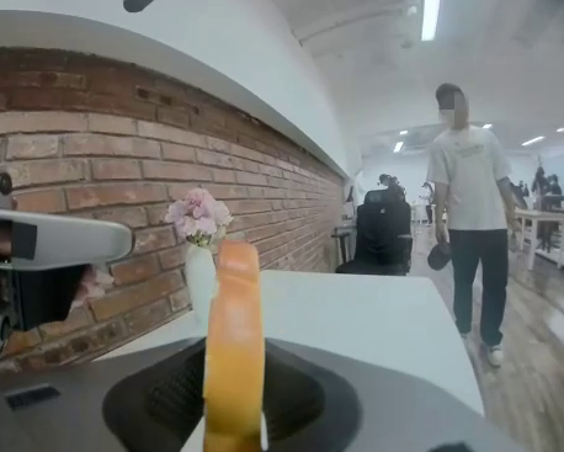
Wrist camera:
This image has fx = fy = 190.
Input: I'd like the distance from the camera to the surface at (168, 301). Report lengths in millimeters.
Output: Roughly 382 mm.
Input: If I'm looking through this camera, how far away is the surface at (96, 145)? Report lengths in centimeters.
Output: It's 26.3 cm away.
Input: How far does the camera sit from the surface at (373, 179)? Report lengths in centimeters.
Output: About 414.8 cm.
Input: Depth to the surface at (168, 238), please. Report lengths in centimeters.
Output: Approximately 40.7 cm.
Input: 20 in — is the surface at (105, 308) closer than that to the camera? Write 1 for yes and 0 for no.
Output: 1
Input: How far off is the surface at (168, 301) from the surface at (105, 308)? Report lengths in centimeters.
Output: roughly 15.4 cm
